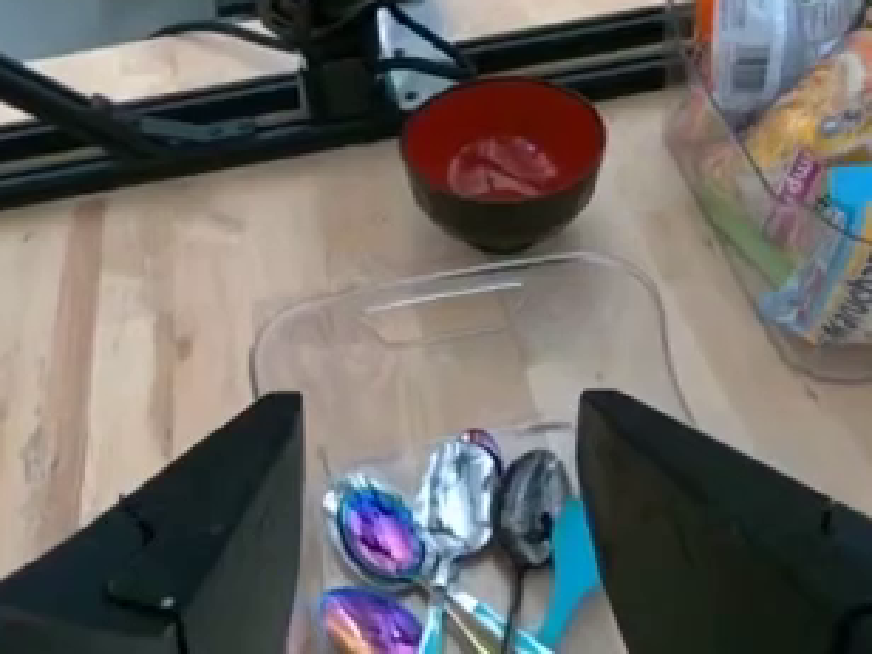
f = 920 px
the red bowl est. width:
4.3 in
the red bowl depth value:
21.7 in
